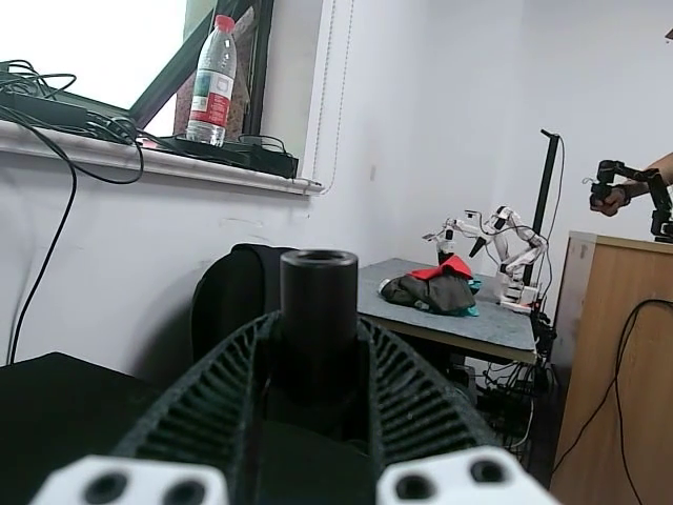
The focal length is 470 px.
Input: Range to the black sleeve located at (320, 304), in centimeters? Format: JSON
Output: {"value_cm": 11.9}
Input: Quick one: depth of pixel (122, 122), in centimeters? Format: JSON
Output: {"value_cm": 62.3}
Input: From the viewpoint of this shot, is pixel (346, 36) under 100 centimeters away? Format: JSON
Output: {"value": false}
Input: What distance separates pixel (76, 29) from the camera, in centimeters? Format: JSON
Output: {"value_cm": 89.2}
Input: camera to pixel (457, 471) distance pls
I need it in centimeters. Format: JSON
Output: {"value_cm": 7.5}
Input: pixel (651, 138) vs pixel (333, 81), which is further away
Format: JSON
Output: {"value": "pixel (651, 138)"}
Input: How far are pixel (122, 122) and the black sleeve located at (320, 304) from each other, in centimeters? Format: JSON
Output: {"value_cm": 60.8}
